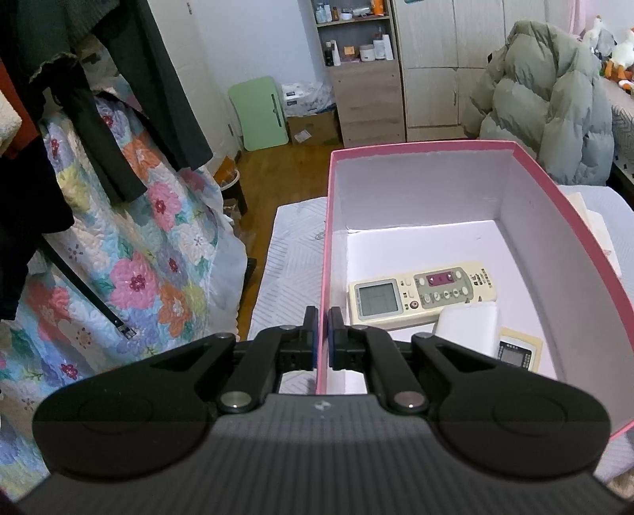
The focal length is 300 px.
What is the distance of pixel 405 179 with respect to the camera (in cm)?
29.8

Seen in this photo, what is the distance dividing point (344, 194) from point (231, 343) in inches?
9.97

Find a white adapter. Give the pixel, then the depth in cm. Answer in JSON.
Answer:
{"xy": [467, 325], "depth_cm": 20.3}

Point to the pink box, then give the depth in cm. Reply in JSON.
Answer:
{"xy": [562, 206], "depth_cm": 18.5}

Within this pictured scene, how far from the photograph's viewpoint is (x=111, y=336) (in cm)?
58.7

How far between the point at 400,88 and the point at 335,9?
698 mm

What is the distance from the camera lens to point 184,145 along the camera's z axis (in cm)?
69.7

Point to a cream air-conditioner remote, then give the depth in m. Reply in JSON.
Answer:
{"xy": [422, 295], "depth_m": 0.252}

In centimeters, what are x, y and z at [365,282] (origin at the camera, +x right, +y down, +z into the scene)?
(4.3, 3.4, 27.6)

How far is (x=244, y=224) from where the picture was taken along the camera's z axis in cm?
164.6

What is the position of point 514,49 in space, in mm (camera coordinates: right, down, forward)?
(694, -702, 706)

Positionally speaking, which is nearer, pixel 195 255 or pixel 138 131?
pixel 138 131

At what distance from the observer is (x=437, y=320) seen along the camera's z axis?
243mm

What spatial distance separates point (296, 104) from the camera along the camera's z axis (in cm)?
194.3

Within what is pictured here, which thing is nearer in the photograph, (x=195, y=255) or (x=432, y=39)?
(x=195, y=255)

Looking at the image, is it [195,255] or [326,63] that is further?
[326,63]

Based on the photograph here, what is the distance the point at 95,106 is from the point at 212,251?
0.664m

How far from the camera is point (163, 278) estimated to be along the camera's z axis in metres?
0.778

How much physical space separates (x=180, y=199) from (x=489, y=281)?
3.143 ft

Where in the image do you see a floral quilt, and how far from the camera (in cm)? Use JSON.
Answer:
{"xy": [130, 254], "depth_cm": 62.5}

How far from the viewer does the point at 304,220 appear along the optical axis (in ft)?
1.263
